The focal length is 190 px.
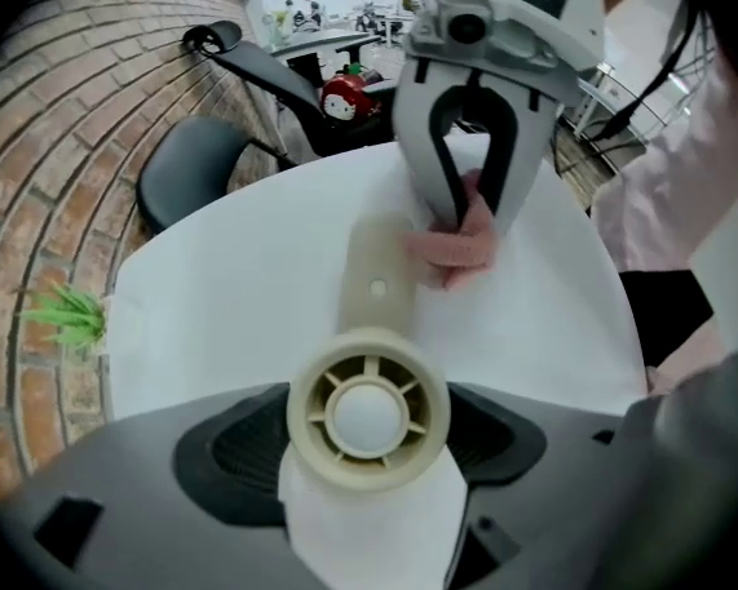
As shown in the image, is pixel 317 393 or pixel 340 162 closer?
pixel 317 393

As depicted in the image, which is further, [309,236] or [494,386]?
[309,236]

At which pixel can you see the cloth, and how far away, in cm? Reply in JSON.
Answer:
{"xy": [462, 240], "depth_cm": 9.2}

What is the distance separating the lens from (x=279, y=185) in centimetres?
16.3

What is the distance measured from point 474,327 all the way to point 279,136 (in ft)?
6.623

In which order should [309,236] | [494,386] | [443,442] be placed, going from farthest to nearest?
[309,236]
[494,386]
[443,442]

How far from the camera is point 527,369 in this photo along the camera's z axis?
10.9 centimetres

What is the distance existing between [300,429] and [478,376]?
0.354 ft

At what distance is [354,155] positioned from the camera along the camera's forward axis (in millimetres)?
167

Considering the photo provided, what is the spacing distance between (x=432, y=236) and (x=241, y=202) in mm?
185

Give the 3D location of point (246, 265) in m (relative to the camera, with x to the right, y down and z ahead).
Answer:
(-0.100, -0.024, 0.141)

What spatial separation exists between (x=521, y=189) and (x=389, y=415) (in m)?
0.136

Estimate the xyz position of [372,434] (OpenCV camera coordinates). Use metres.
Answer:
(0.002, 0.053, 0.064)

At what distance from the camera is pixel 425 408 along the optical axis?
0.228 feet

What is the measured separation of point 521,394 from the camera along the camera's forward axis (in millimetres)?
105

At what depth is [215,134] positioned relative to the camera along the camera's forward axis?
0.992 feet

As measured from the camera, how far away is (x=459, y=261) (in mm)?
92

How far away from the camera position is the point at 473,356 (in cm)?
11.5

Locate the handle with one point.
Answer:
[378, 274]
